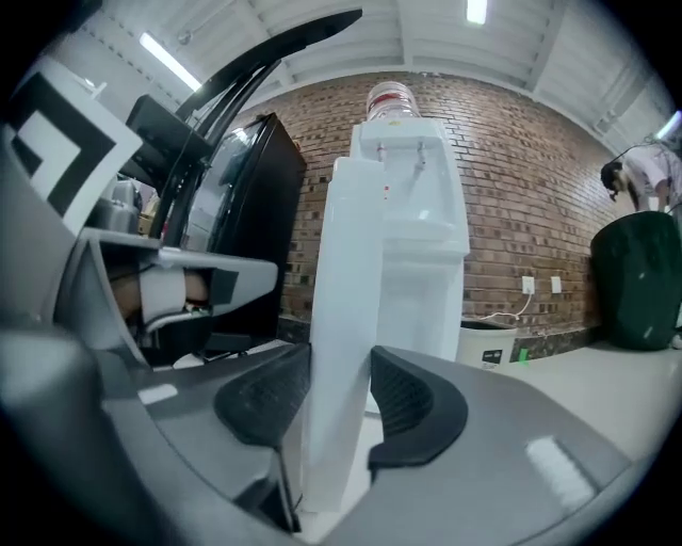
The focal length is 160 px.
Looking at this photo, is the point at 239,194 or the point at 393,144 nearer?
the point at 393,144

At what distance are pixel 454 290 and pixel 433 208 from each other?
0.662ft

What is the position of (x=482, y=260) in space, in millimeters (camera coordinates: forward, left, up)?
(613, -658, 43)

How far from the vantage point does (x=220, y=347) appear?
0.38 m

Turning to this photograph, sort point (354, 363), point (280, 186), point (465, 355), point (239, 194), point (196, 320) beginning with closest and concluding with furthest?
point (196, 320) → point (354, 363) → point (465, 355) → point (239, 194) → point (280, 186)

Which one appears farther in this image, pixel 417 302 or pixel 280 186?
pixel 280 186

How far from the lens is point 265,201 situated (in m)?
0.61

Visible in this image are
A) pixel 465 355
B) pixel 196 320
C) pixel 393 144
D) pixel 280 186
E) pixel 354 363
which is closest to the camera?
pixel 196 320

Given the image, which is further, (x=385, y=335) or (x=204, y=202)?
(x=204, y=202)

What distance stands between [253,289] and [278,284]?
2.356 feet

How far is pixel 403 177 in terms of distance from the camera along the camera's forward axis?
387 mm

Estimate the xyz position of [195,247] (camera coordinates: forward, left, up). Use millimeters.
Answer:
(399, 456, 69)

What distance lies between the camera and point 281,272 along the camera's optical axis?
78.2cm

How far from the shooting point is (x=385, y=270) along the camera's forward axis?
33.4cm

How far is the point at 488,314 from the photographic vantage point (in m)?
0.57

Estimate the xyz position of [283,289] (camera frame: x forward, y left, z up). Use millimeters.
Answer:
(819, 304, -103)

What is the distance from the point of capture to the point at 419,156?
1.128ft

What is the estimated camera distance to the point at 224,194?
0.46 m

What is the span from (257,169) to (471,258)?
1.00 m

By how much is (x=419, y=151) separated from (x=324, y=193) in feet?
2.00

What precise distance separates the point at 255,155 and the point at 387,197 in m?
0.54

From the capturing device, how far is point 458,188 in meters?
0.32

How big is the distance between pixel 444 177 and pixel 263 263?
0.46 meters
